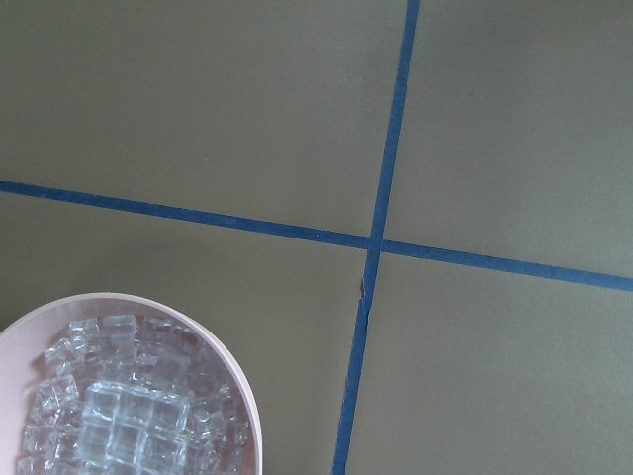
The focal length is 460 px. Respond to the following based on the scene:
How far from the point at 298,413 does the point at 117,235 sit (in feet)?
0.695

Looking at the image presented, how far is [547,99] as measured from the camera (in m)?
0.369

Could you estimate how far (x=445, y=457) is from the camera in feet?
1.135

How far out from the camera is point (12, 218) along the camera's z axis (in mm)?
401

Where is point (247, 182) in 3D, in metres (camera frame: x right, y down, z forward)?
(-0.059, -0.045, 0.385)

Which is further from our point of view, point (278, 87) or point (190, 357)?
point (278, 87)

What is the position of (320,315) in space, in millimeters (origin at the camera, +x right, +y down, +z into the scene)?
(3, 64, 367)

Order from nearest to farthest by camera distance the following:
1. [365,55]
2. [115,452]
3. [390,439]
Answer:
[115,452] < [390,439] < [365,55]

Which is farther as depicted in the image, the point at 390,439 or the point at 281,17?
the point at 281,17

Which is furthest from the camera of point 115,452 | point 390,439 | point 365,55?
point 365,55

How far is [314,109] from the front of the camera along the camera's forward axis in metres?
0.387

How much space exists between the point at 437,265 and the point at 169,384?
0.717 feet

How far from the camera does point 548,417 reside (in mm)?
343

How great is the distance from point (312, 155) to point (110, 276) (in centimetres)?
19.9

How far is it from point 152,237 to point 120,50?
17.4 cm

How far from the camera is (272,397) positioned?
0.362m

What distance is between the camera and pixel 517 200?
0.363m

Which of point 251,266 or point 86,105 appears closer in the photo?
point 251,266

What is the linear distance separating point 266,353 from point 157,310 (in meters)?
0.112

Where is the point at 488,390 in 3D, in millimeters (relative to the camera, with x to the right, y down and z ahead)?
(130, 118, 349)

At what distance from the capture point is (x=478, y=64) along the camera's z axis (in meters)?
0.378

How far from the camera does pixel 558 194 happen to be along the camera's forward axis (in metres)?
0.360

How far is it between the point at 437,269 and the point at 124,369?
0.245 metres
